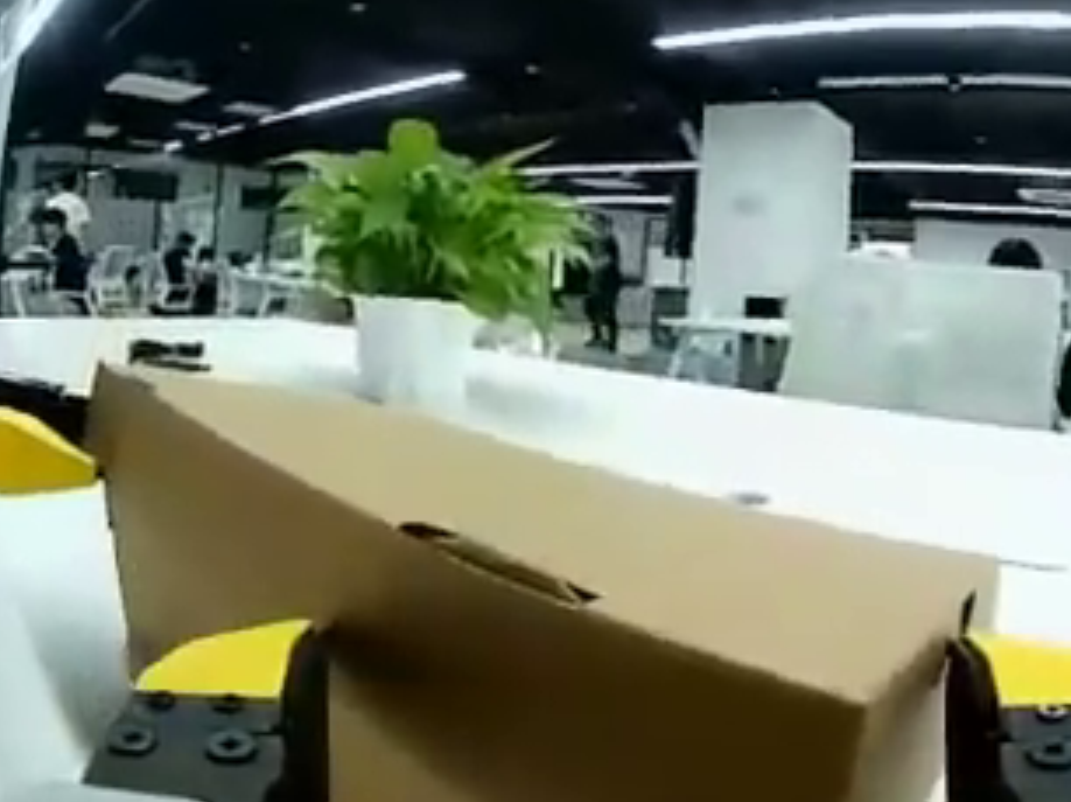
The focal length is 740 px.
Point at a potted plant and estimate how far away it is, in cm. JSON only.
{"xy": [439, 243], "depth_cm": 79.8}
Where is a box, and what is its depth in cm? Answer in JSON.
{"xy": [635, 719], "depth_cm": 8.1}
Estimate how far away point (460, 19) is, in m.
4.43
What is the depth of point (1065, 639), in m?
0.31
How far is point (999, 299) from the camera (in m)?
1.09
